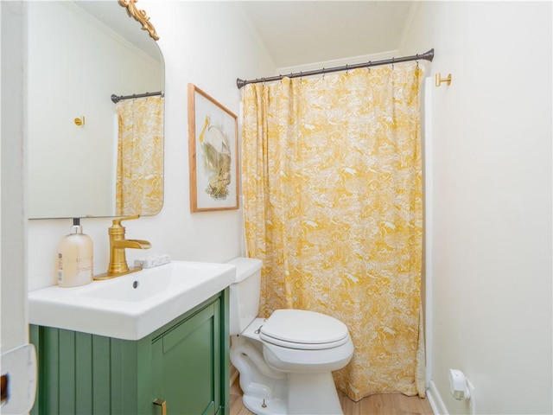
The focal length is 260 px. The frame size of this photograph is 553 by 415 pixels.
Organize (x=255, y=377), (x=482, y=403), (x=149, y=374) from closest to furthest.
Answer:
(x=149, y=374), (x=482, y=403), (x=255, y=377)

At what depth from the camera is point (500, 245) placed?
826 mm

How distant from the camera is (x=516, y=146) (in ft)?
2.45

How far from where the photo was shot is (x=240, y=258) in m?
1.72

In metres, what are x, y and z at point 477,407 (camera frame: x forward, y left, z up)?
(0.97, -0.75, -0.74)

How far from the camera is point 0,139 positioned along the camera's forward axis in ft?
0.75

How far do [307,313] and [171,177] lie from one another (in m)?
1.05

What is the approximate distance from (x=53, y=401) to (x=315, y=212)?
137 centimetres

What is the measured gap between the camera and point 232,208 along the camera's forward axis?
1680 mm

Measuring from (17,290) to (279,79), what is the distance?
1826 mm

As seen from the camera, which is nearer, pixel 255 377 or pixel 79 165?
pixel 79 165

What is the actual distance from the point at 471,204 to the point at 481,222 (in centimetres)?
10

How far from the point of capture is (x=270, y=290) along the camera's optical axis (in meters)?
1.79

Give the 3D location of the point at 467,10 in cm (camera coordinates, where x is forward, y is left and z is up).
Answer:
(103, -75, 78)

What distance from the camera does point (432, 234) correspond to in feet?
4.93

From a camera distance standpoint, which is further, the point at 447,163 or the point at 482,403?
the point at 447,163

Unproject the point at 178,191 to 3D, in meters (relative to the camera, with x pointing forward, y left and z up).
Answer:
(1.22, 0.46, 0.07)

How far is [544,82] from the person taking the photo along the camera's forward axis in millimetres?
639

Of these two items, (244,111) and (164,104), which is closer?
(164,104)

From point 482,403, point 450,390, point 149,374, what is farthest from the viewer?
point 450,390

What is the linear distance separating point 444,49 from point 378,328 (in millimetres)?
1544

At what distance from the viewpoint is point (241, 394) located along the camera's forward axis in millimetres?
1577

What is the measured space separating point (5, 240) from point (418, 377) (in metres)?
1.93
